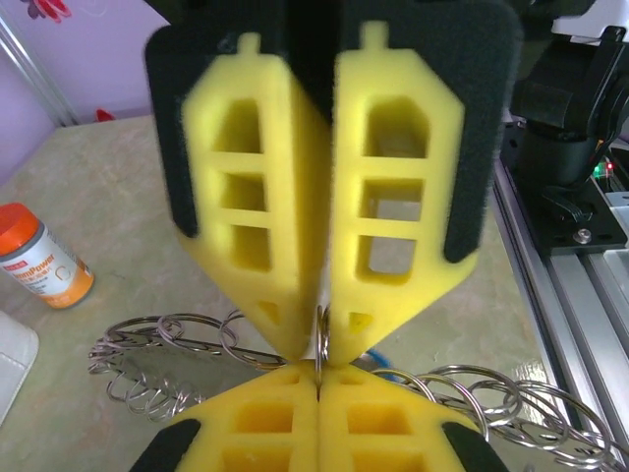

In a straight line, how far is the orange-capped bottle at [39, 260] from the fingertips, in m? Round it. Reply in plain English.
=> roughly 0.37 metres
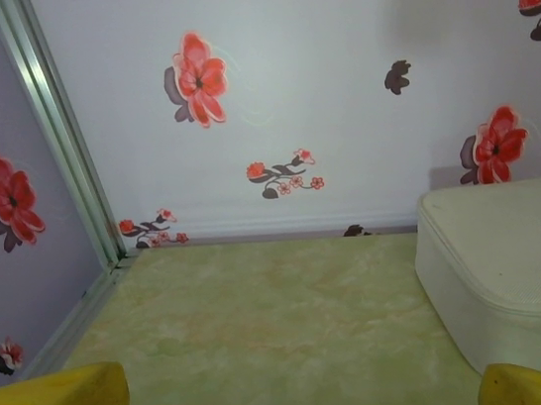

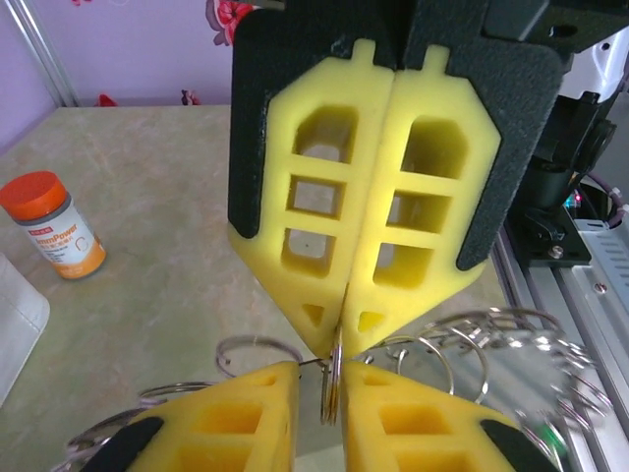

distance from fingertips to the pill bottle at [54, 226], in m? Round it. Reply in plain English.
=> approx 0.37 metres
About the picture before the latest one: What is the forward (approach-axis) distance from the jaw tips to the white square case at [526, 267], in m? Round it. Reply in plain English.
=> About 0.22 metres.
